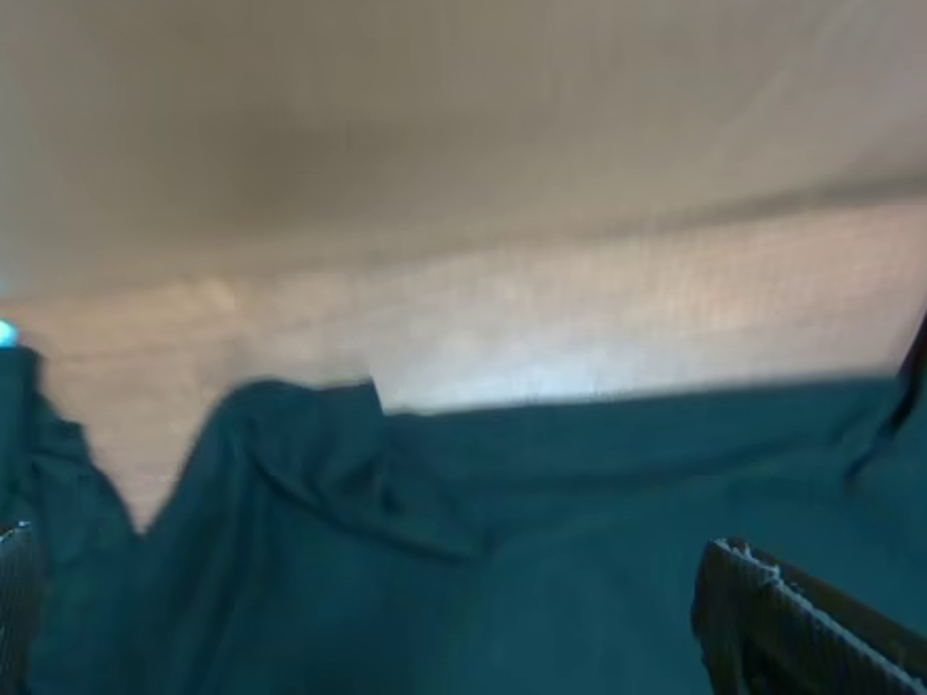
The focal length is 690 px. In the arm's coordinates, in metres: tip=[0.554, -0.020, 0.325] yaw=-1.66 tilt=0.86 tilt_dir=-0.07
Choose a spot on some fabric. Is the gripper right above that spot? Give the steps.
Fabric: pixel (391, 554)
Going straight down, the gripper lands at: (378, 597)
Gap right in the image ≈ 0.008 m
Gap up in the image ≈ 0.024 m
Image right, in the arm's axes = (cos(yaw), sin(yaw)) = (cos(-1.66), sin(-1.66)) = (-0.089, -0.996)
Image up, in the arm's axes = (-sin(yaw), cos(yaw)) = (0.996, -0.089)
Move = gap right * image right + gap up * image up = 0.008 * (-0.089, -0.996) + 0.024 * (0.996, -0.089) = (0.023, -0.010) m
Target = tip + move = (0.554, -0.020) + (0.023, -0.010) = (0.577, -0.030) m
Distance to move = sqrt(0.023^2 + (-0.010)^2) = 0.025 m
Lined up (within 0.02 m)? 0.025 >= 0.02, so no
